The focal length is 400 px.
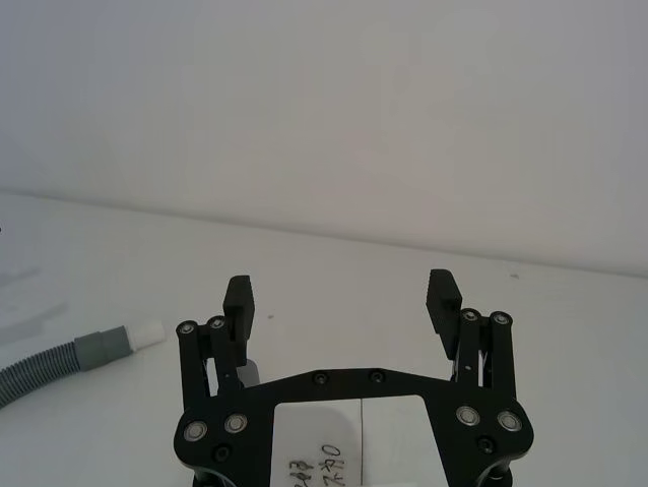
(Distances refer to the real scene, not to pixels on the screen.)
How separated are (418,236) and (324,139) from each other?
156 millimetres

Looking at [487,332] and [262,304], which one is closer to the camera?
[487,332]

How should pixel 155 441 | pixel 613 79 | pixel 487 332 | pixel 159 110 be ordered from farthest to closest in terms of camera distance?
pixel 159 110 > pixel 613 79 > pixel 155 441 > pixel 487 332

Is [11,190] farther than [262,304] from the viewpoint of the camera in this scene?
Yes

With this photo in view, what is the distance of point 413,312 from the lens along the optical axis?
37.4cm

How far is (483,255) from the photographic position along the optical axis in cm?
45.9

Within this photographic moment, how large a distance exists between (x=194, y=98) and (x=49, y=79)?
0.561 ft

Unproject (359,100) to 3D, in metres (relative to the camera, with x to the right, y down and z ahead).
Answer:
(0.035, -0.141, 0.392)

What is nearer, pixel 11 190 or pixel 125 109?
pixel 125 109

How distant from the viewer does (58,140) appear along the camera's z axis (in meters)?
0.486

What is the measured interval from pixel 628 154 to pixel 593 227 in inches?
3.21

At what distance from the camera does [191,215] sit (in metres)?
0.512

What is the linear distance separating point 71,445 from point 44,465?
0.052 ft

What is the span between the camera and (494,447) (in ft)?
0.332

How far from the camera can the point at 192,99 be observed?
1.400ft

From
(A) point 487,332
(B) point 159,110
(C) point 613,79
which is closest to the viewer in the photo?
(A) point 487,332

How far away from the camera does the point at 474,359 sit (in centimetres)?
13.2

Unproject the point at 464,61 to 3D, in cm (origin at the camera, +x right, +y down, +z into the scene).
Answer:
(12.6, -16.3, 35.5)

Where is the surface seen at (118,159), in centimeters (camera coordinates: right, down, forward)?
(-25.2, -10.3, 48.7)

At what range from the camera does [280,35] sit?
1.222ft

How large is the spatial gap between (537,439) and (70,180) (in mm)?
579

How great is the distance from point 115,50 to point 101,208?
192mm

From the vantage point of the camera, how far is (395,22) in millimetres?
348
